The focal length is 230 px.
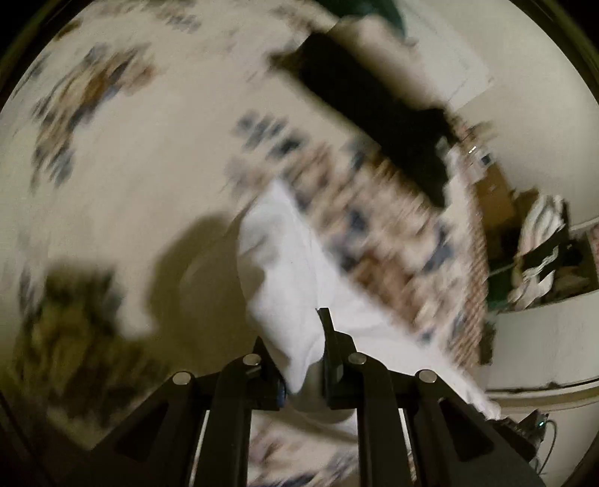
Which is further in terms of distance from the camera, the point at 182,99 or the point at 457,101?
the point at 457,101

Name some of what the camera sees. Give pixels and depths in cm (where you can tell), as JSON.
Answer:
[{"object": "patterned bedspread", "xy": [124, 180], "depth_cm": 15.2}, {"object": "small white garment", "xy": [285, 270]}, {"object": "black cloth", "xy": [374, 112], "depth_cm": 28.8}, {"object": "cluttered shelf", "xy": [543, 255]}]

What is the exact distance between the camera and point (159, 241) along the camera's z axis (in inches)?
6.38

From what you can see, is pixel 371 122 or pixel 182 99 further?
pixel 371 122

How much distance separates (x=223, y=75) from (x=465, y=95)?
1.775 m

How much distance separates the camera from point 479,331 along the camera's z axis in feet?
1.368

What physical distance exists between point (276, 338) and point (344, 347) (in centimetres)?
3.0

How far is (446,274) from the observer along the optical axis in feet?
1.155

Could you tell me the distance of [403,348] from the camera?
24.6 cm

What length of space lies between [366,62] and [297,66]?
12.6 cm

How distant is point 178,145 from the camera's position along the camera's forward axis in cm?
18.1

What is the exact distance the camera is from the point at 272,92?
0.253m

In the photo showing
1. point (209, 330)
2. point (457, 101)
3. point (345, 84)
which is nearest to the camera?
point (209, 330)

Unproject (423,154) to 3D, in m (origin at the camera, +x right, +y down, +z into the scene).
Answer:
(0.200, -0.162, 0.307)

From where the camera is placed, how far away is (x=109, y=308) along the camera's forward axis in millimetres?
132

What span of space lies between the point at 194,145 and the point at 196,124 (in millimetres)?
29

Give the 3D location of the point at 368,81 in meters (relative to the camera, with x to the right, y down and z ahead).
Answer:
(0.101, -0.255, 0.257)

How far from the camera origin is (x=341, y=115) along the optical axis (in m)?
0.307
